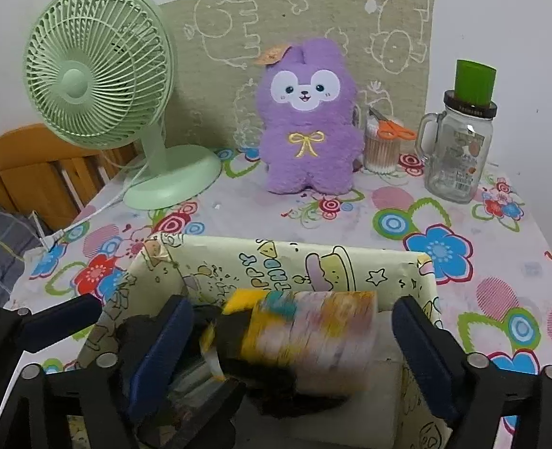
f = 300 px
the spot at pixel x=350, y=249 vs the spot at pixel x=343, y=55 nearer: the spot at pixel x=350, y=249
the spot at pixel x=204, y=98 vs the spot at pixel x=52, y=295 nearer: the spot at pixel x=52, y=295
the spot at pixel x=494, y=266 vs the spot at pixel x=191, y=212 nearer: the spot at pixel x=494, y=266
viewer distance to the spot at pixel x=517, y=282: 0.238 m
the spot at pixel x=191, y=212 to the spot at pixel x=350, y=249 straight line: 0.267 m
d(the spot at pixel x=204, y=98, the spot at pixel x=517, y=282): 0.535 m
est. distance the spot at pixel x=52, y=295 to the spot at pixel x=343, y=55: 0.524 m
